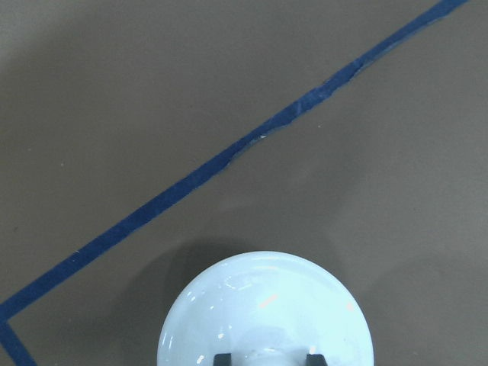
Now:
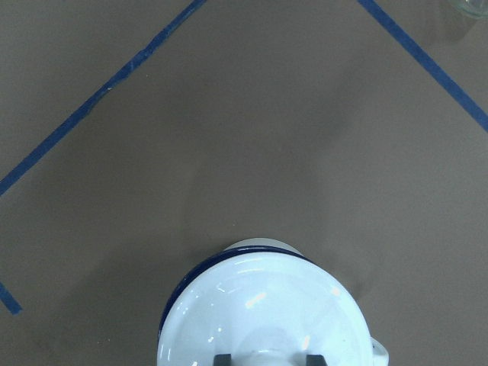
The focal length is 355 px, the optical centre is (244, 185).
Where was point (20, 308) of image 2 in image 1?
out of view
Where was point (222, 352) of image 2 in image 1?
moved
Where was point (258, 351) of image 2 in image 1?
moved
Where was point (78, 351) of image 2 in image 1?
out of view
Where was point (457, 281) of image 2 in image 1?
out of view
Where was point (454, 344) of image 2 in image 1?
out of view
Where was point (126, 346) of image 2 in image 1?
out of view
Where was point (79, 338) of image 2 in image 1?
out of view
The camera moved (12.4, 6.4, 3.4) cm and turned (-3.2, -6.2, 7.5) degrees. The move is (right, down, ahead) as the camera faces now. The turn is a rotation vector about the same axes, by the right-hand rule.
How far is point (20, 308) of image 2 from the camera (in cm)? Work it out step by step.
Match in image 1: out of view, so can't triangulate
Depth ≈ 30.2 cm
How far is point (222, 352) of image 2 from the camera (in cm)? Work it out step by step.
Match in image 1: it moved, so can't triangulate
Depth ≈ 16.3 cm
